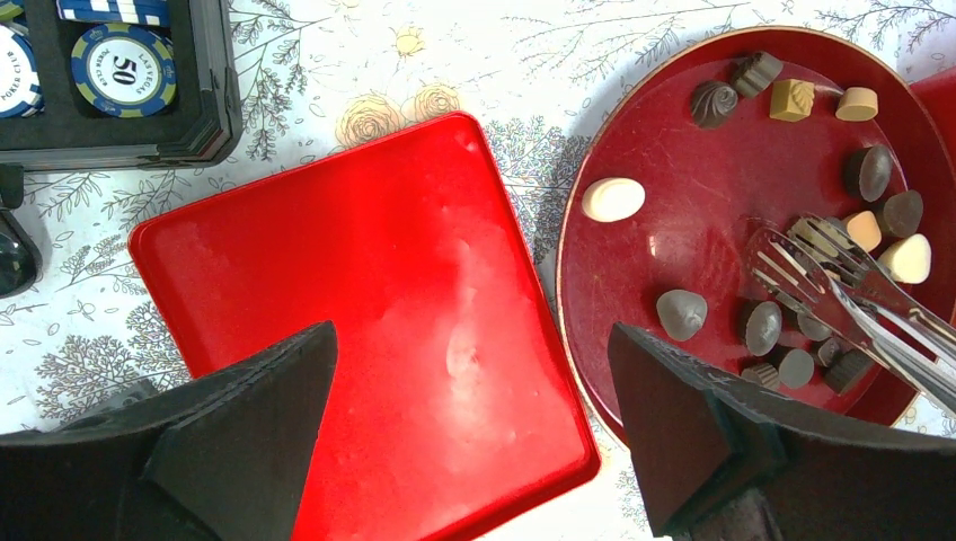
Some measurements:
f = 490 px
On a mirror-reversed display of this view, which side of the blue-edged poker chip at (124, 70) would the red lid show up on, left or right? left
Which way would a fan aimed from the red lid at the blue-edged poker chip at (124, 70) push the air, left or right as seen by the camera? left
If this photo were flipped upside down, would the red lid appear below the blue-edged poker chip at (124, 70)? no
Which side edge of the frame is the round plate at (735, 177) closest to: left or right? right
